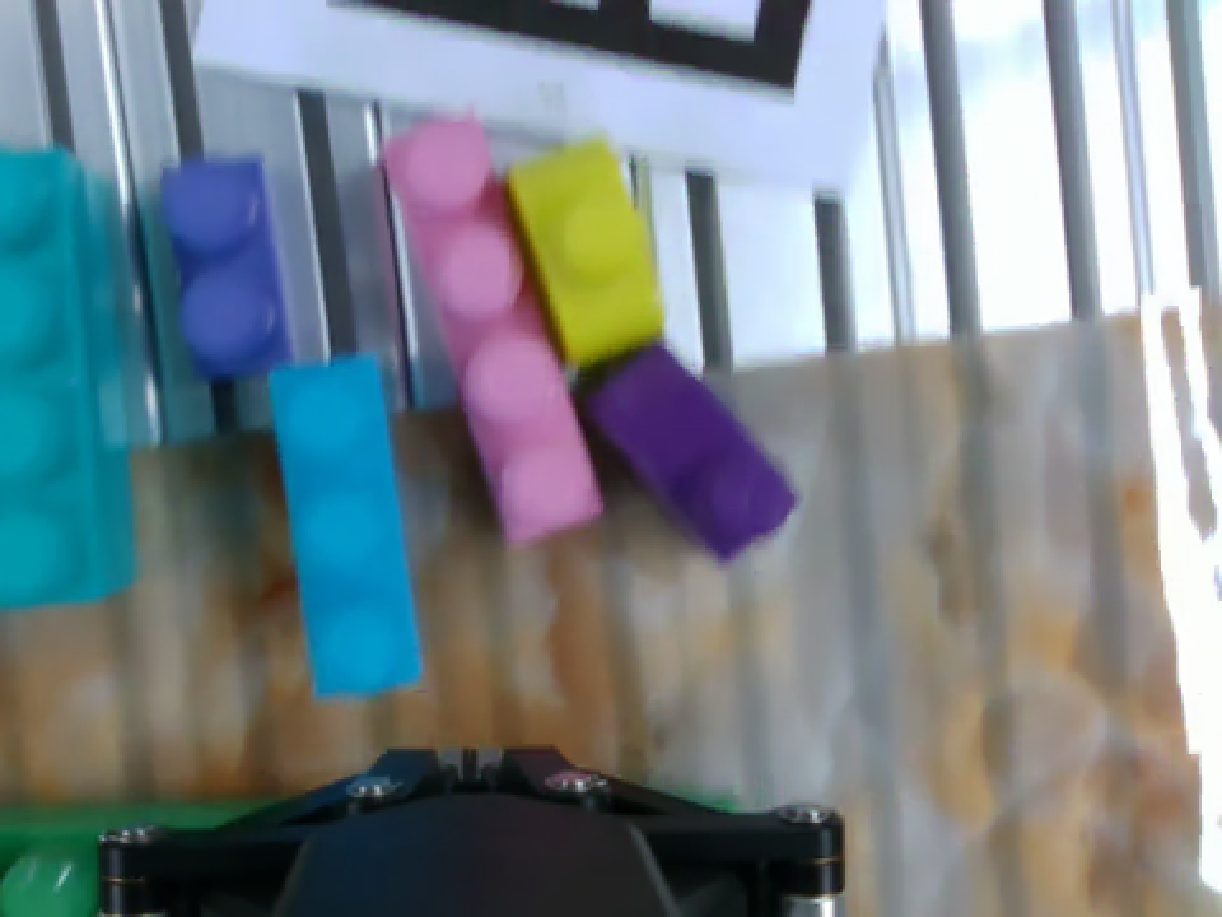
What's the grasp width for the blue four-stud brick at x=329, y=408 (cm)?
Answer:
Around 3.0 cm, I'd say.
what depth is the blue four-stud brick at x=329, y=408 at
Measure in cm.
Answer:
About 31.7 cm.
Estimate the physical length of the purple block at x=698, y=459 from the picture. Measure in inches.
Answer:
It comes to about 2.6 in.
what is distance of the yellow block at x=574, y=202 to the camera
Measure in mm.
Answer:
Looks like 324 mm.
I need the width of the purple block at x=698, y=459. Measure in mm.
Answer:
32 mm or so.
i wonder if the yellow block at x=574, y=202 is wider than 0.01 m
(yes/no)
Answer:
Yes
